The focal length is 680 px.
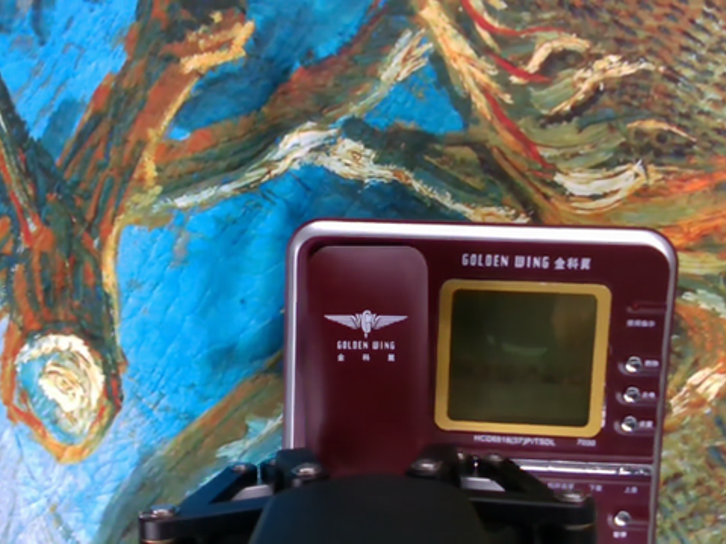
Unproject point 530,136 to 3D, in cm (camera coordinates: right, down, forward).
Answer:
(8.9, -7.2, 36.6)

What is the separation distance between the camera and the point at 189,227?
368 mm

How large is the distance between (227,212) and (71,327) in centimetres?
10.2

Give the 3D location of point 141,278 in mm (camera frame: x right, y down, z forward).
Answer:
(-118, 4, 365)

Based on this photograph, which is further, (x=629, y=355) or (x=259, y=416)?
(x=259, y=416)

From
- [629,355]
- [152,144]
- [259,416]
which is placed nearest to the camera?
[629,355]

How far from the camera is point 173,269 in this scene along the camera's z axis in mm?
365

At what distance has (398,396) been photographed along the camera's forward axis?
294 mm

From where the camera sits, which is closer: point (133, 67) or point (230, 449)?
point (230, 449)

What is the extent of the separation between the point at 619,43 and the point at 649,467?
0.22 meters

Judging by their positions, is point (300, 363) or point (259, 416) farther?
point (259, 416)

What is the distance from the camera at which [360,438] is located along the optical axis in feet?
0.95

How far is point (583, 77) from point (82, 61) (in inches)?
10.77

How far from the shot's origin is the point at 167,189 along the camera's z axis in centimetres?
37.1

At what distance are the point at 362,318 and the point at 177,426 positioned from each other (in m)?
0.13

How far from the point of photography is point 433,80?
0.37 metres

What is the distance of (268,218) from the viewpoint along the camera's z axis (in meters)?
0.36

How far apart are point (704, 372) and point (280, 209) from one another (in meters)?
0.23

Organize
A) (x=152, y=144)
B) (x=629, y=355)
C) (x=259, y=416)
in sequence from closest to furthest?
(x=629, y=355)
(x=259, y=416)
(x=152, y=144)

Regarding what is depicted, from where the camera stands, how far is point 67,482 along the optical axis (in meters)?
0.35

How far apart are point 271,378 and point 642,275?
0.18 m

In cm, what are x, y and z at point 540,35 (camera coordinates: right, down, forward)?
(9.6, -12.8, 37.2)

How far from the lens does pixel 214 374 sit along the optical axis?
35.5 centimetres
